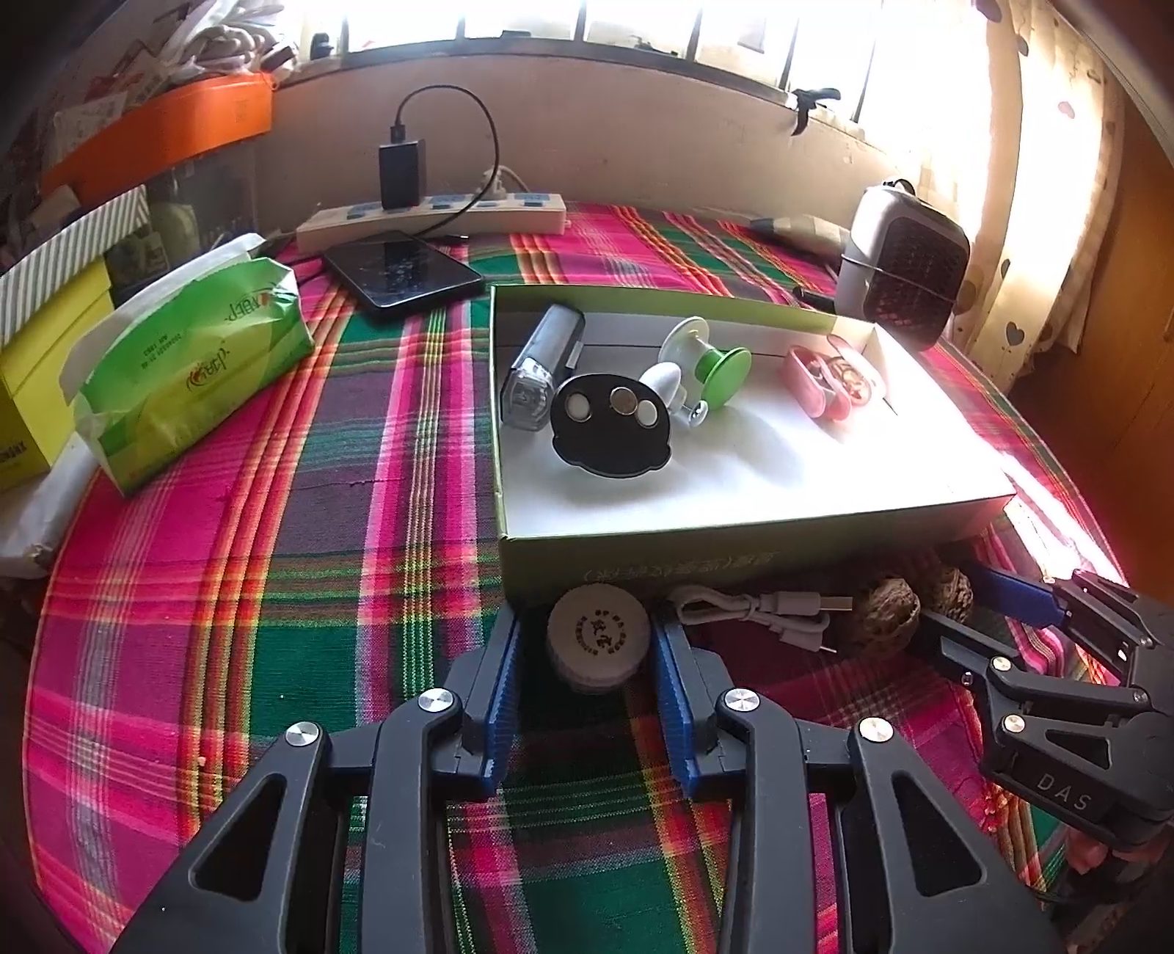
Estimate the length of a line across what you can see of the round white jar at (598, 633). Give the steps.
Real span ≈ 3.0 cm
Opposite edges: (598, 583), (598, 693)
Span in the image = 693 − 583 = 110 px
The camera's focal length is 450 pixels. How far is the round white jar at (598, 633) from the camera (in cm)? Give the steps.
Depth = focal length × real span ÷ span in the image = 450 × 3.0 ÷ 110 = 12.3 cm
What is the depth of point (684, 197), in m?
0.492
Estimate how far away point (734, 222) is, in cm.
51.1
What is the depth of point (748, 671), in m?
0.126
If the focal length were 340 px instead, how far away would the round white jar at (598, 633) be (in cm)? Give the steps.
Depth = focal length × real span ÷ span in the image = 340 × 3.0 ÷ 110 = 9.3 cm
